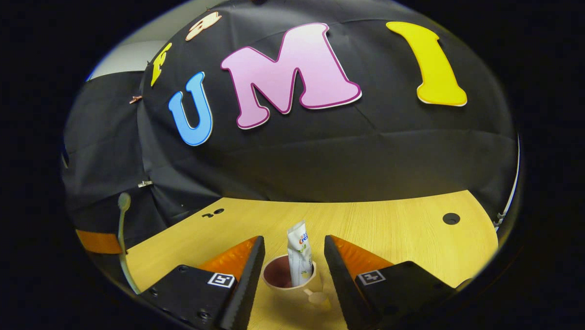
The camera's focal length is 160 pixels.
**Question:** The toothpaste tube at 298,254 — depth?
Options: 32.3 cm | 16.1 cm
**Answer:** 16.1 cm

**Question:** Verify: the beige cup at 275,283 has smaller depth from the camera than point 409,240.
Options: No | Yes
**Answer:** Yes

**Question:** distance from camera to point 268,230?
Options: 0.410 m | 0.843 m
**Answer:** 0.410 m

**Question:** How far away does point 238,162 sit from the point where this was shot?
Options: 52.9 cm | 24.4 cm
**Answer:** 52.9 cm

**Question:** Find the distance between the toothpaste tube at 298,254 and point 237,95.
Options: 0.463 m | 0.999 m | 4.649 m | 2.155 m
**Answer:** 0.463 m

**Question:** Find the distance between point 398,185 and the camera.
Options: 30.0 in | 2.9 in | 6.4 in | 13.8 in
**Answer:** 13.8 in

